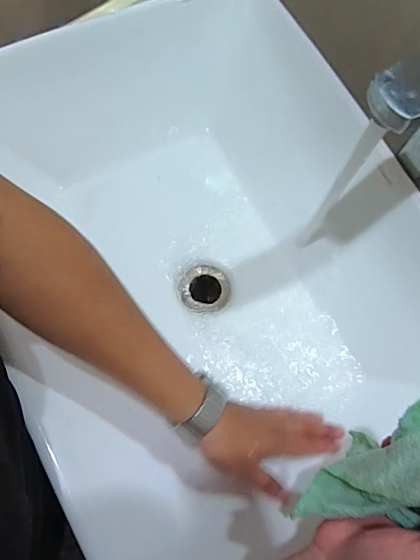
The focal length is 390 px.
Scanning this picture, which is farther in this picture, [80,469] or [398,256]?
[398,256]

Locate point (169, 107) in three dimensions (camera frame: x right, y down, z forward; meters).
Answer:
(-0.051, -0.197, 0.510)

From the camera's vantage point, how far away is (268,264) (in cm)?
48.1

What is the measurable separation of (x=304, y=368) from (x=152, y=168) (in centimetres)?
30.3

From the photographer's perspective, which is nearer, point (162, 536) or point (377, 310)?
point (162, 536)

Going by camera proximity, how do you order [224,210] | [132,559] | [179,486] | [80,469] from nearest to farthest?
[132,559] → [80,469] → [179,486] → [224,210]

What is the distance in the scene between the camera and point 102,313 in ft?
0.92

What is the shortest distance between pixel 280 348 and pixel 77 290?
0.26m

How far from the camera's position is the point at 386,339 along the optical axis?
439 mm

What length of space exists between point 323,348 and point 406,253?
131 millimetres

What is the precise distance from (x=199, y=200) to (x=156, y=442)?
29.0cm

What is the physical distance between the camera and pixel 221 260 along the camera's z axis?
48.3 centimetres

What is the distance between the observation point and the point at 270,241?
19.26 inches

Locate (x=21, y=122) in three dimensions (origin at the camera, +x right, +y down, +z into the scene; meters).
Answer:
(-0.212, -0.166, 0.464)

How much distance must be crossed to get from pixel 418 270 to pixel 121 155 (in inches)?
14.34

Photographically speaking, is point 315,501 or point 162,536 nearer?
point 315,501

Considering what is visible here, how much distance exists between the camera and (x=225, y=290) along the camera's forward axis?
1.558 ft

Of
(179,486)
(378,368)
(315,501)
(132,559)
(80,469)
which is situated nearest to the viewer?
(315,501)

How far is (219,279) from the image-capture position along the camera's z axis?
0.48m

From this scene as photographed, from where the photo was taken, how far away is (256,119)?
0.52 metres

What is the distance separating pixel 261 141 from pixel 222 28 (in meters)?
0.13

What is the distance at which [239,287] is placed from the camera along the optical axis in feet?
1.55

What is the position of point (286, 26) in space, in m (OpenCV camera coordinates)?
(0.086, -0.285, 0.519)
